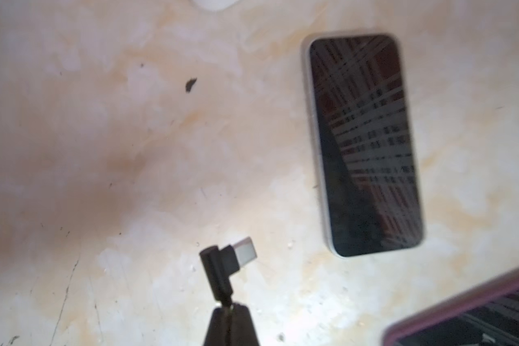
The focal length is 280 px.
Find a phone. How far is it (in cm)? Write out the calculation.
Position in the image: (372, 215)
Edge pixels: (316, 148), (411, 136)
Span in pixels = sqrt((411 - 316)^2 + (148 - 136)^2) = 96 px
True span: about 7.2 cm
Depth = focal length * true span / span in pixels = 280 * 7.2 / 96 = 21.0 cm
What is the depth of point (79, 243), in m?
0.181
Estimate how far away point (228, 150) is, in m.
0.196
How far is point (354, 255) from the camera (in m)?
0.191
